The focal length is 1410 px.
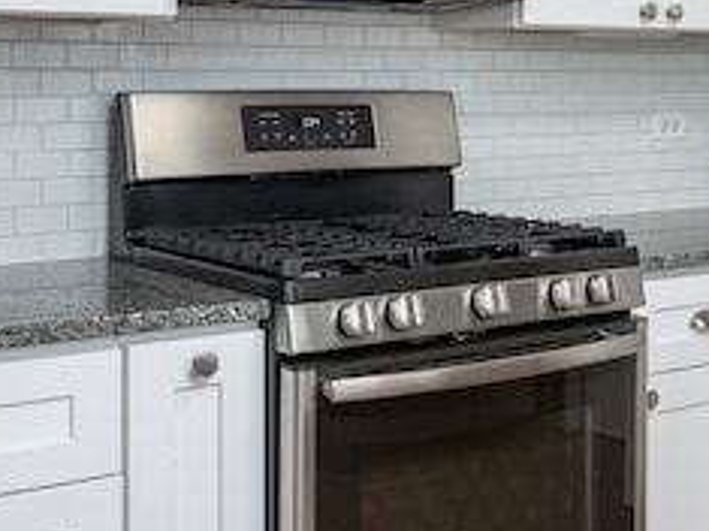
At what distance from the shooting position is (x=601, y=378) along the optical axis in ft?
8.41

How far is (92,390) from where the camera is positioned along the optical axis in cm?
210

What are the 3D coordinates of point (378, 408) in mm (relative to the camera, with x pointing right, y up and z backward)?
(41, -225, -2283)

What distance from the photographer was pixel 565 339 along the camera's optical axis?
98.1 inches

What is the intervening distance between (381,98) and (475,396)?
84 cm

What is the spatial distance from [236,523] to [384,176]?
3.17 feet

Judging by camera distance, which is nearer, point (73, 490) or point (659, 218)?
point (73, 490)

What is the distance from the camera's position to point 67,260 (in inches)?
106

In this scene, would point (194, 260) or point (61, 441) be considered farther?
point (194, 260)

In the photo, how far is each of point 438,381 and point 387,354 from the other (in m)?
0.09

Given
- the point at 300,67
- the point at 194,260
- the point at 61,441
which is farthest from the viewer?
the point at 300,67

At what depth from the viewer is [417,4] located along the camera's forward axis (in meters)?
2.96

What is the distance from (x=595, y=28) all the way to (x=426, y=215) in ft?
1.80

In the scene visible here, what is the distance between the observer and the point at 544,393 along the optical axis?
2482 millimetres

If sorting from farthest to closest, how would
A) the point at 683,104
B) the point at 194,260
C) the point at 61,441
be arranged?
the point at 683,104
the point at 194,260
the point at 61,441

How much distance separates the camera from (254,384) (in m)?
2.24

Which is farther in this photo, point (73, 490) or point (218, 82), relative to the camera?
point (218, 82)

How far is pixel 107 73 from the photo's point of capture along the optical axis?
2715mm

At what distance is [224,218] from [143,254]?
0.22 metres

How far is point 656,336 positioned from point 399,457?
716mm

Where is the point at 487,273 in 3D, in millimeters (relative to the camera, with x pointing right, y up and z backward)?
(223, -12, -2366)

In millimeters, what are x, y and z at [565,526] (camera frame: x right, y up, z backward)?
(380, -465, -2563)

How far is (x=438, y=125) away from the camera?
3040 millimetres
